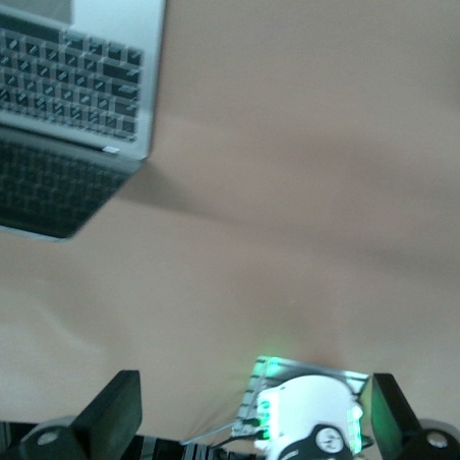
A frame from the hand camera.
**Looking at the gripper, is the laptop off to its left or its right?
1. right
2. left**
2

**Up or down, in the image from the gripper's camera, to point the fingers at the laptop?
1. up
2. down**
1

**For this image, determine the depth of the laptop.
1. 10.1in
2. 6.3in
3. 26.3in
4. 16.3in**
4

